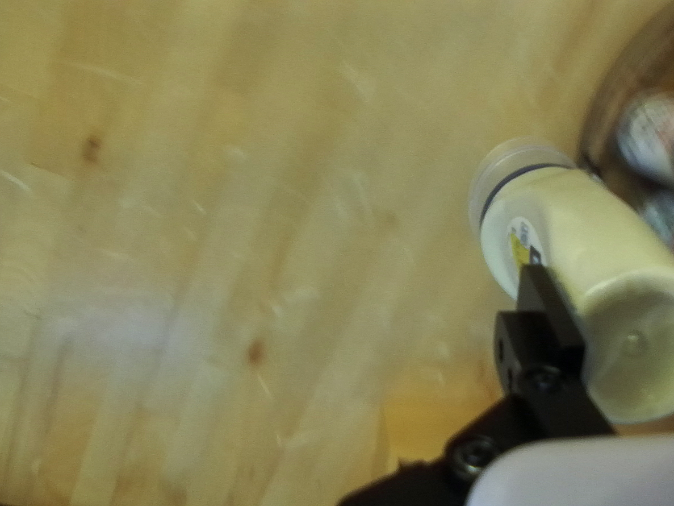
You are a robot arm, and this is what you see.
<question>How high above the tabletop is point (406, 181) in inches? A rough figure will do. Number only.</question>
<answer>0</answer>
